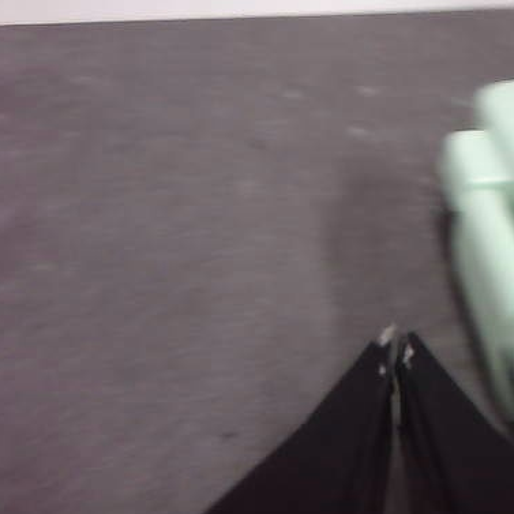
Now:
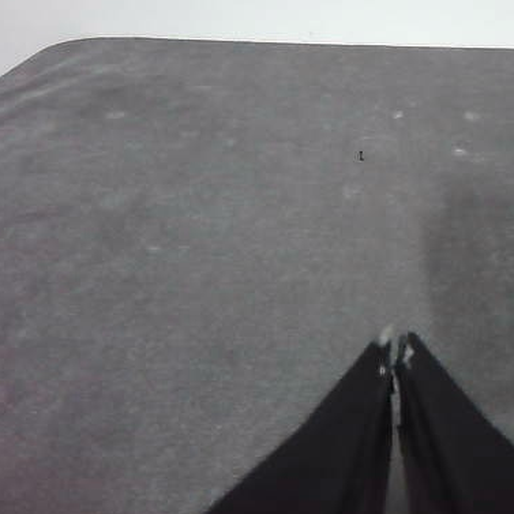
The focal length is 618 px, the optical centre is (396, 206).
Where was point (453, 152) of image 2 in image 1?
[349, 132]
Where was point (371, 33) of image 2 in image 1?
[260, 3]
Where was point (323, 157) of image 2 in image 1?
[218, 149]
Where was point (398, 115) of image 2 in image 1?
[291, 95]
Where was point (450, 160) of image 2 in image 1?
[347, 141]
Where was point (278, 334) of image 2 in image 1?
[181, 348]
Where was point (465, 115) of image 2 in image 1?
[359, 90]
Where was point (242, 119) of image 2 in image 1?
[127, 112]
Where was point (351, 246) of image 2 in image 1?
[250, 244]
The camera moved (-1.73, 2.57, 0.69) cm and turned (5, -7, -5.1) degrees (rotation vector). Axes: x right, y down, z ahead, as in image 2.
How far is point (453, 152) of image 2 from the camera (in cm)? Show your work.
Same point in image 1: (349, 132)
Lens distortion: small
Corrected for the turn = (349, 132) rotated by (-5, 7, 5.1) degrees = (429, 186)
Disparity in y = 186 - 152 = 34 px
Pixels from centre = 186 - 206 = -20 px
Depth = (focal length × move down - pixels from centre × move ahead) / disparity = (618 × 2.57 - (-20) × 0.69) / 34 = (1588.26 - (-13.8)) / 34 = 1602.06 / 34 = 47.1 cm
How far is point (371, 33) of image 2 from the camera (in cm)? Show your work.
Same point in image 1: (260, 3)
Lens distortion: small
Corrected for the turn = (260, 3) rotated by (-5, 7, 5.1) degrees = (355, 57)
Disparity in y = 57 - 33 = 24 px
Pixels from centre = 57 - 206 = -149 px
Depth = (focal length × move down - pixels from centre × move ahead) / disparity = (618 × 2.57 - (-149) × 0.69) / 24 = (1588.26 - (-102.81)) / 24 = 1691.07 / 24 = 70.5 cm
